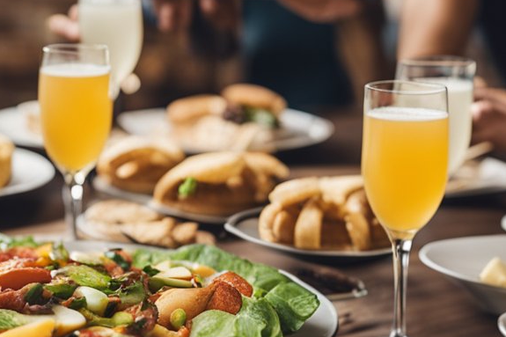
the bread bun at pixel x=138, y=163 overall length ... 0.09 meters
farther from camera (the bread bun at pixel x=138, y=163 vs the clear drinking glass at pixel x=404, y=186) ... the bread bun
